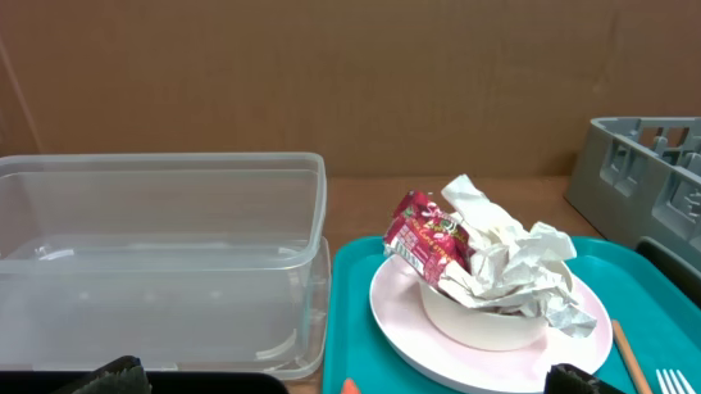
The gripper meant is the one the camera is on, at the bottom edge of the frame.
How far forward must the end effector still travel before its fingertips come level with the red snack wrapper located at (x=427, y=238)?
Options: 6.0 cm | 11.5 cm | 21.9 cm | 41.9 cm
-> 21.9 cm
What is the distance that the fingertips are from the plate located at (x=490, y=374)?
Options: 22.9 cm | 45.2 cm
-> 22.9 cm
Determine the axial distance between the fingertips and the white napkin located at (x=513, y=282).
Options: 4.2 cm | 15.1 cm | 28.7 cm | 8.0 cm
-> 15.1 cm
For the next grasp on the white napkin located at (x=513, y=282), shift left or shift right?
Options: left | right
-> right
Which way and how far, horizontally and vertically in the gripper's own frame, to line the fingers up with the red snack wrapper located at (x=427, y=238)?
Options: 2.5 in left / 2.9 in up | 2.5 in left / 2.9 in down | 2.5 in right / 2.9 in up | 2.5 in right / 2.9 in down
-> 2.5 in right / 2.9 in down
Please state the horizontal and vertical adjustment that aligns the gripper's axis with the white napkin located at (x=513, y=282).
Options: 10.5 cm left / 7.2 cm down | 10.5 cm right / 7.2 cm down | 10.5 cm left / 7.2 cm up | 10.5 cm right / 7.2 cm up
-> 10.5 cm right / 7.2 cm down
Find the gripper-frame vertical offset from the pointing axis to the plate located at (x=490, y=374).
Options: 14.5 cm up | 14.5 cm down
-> 14.5 cm down
